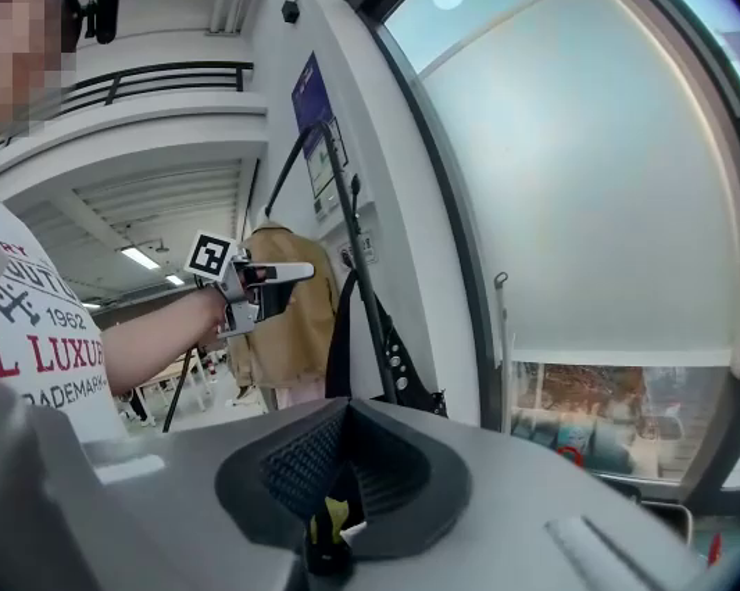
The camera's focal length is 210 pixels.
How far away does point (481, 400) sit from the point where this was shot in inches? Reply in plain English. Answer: 30.2 inches or so.
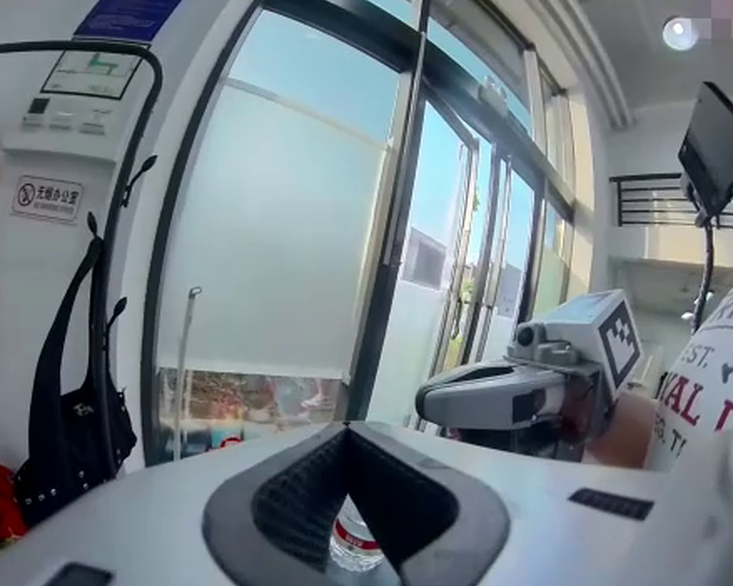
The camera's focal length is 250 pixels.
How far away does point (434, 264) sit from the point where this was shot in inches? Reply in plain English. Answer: 58.1 inches or so.
